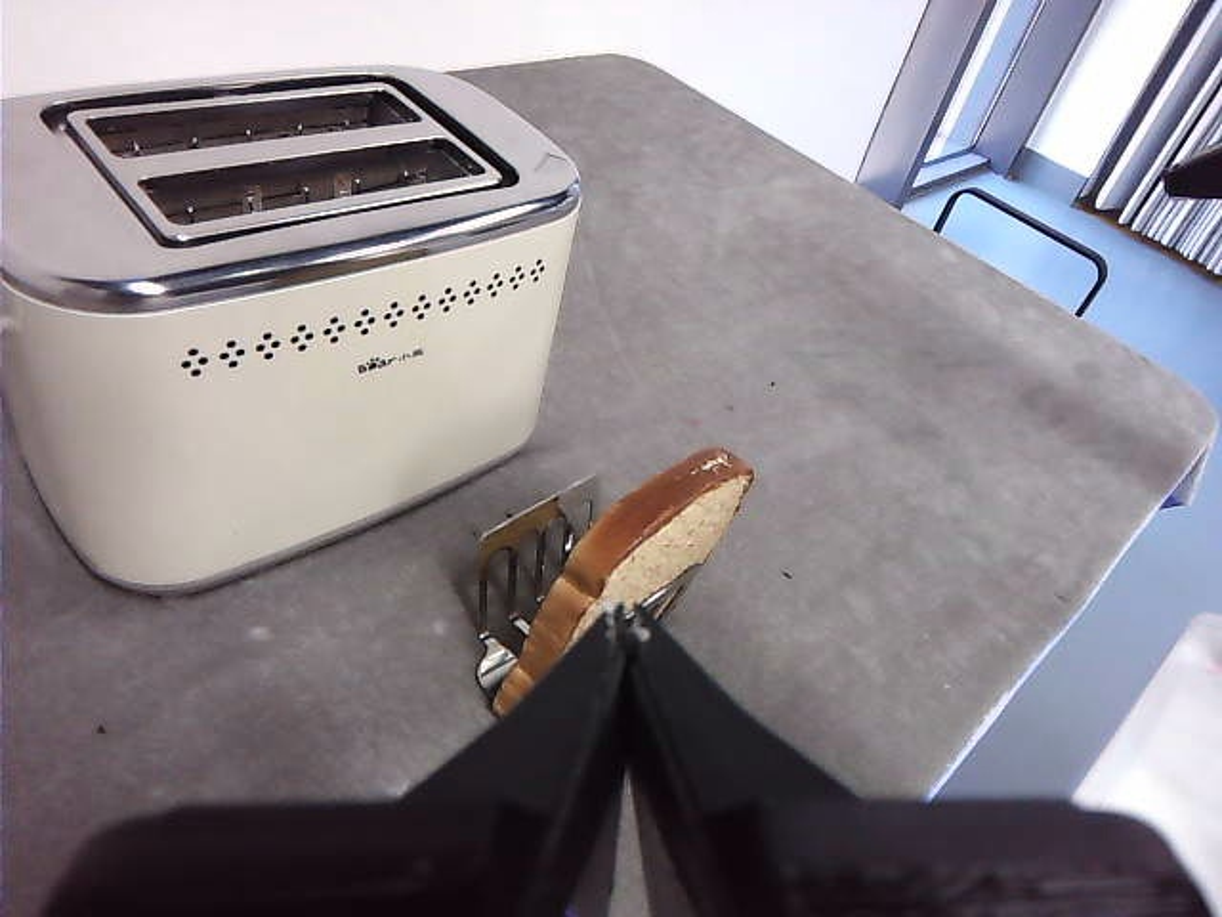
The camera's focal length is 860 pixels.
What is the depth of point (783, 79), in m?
1.462
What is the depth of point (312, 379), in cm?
35.6
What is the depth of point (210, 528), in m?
0.378
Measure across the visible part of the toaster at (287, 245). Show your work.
Actual span ≈ 22.5 cm
Opposite edges: (273, 76), (313, 544)
Span in pixels = √((313 − 273)² + (544 − 76)²) = 470 px
